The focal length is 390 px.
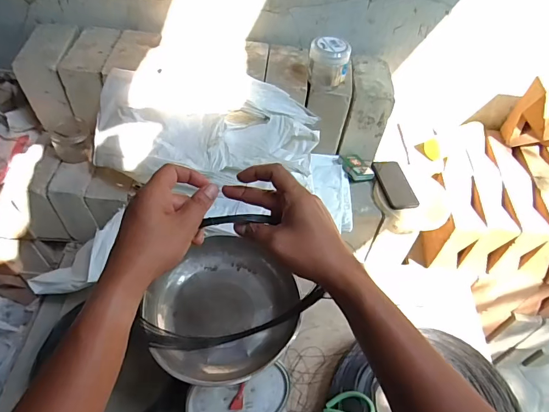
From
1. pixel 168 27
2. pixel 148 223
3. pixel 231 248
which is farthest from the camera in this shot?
pixel 168 27

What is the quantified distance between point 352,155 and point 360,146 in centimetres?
3.5

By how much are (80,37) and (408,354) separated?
1.07 m

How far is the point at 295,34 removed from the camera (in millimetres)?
1063

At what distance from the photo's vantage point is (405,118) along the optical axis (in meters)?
1.21

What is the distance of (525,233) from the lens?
0.96 m

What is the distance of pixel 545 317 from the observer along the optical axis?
1.26m

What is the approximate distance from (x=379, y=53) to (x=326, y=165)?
0.36 metres

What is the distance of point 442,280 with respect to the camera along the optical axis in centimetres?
102.3

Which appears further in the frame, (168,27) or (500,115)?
(500,115)

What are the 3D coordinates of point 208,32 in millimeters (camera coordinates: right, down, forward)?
(-179, -474, 1061)

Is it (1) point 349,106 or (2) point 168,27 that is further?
(2) point 168,27

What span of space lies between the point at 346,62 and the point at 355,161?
0.25m

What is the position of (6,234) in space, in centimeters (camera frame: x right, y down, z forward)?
(-73.4, 7.7, 106.5)

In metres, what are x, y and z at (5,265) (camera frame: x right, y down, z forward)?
(-0.812, 0.180, 1.174)

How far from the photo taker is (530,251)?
1.01 meters

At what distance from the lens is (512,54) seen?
114.7 cm

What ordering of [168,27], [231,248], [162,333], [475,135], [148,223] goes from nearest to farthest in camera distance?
[148,223]
[162,333]
[231,248]
[168,27]
[475,135]

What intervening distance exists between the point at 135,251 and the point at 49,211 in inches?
29.45

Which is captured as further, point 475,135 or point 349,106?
point 475,135

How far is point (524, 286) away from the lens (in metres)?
1.14

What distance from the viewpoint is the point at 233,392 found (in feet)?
2.27

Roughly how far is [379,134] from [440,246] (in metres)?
0.34
